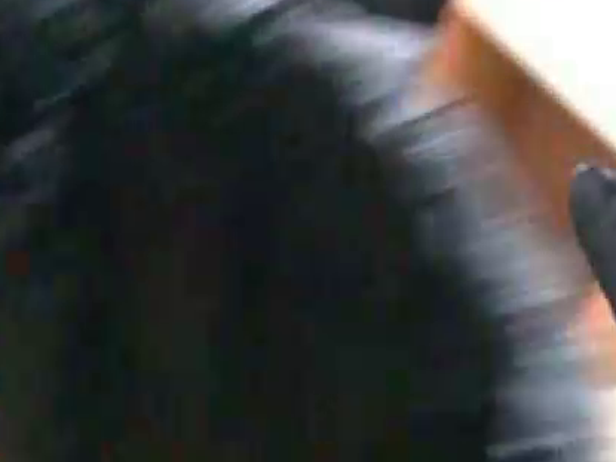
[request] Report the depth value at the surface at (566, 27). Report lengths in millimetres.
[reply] 1049 millimetres
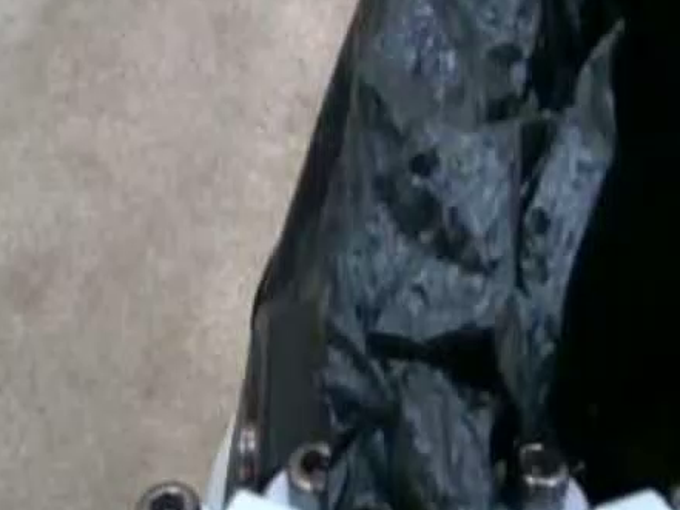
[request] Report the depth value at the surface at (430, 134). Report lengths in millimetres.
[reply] 113 millimetres
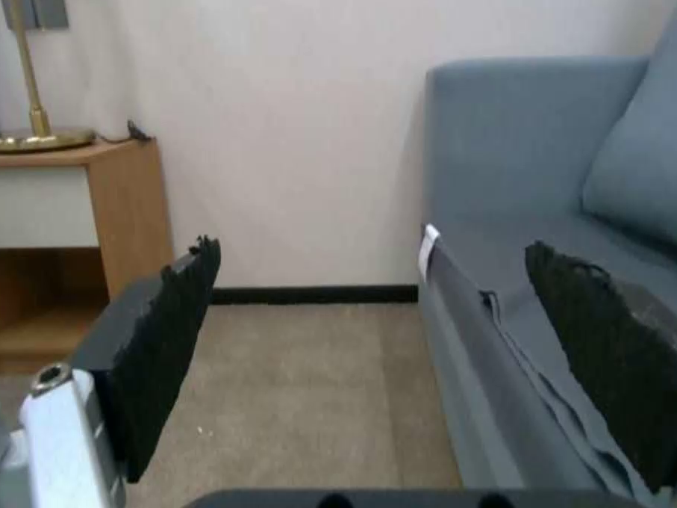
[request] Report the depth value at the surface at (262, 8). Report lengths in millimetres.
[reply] 1031 millimetres
